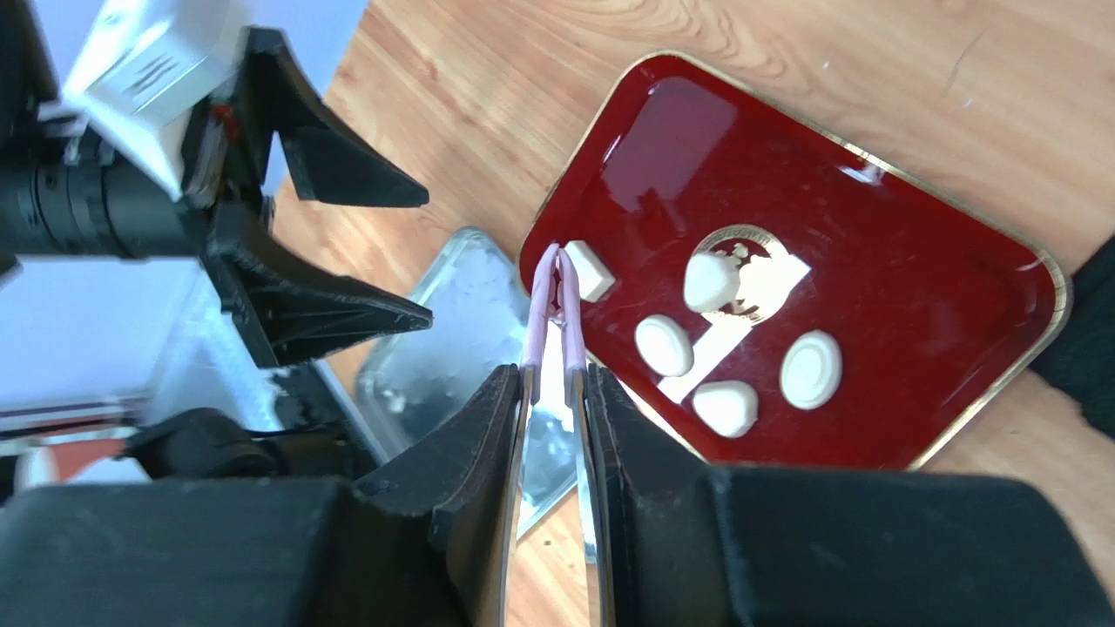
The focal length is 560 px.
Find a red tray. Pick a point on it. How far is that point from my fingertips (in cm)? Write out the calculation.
Where the fingertips would meet: at (547, 376), depth ≈ 14.9 cm
Red tray: at (935, 294), depth ≈ 25.5 cm
Forward = object depth - fingertip depth = 25.5 - 14.9 = 10.6 cm
Right of the fingertips ≈ 17.7 cm
Down from the fingertips ≈ -2.5 cm
Total distance = √(forward² + right² + down²) = √(10.6² + 17.7² + (-2.5)²) = 20.8 cm
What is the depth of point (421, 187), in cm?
33.8
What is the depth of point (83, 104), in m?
0.183
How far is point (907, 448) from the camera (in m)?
0.258
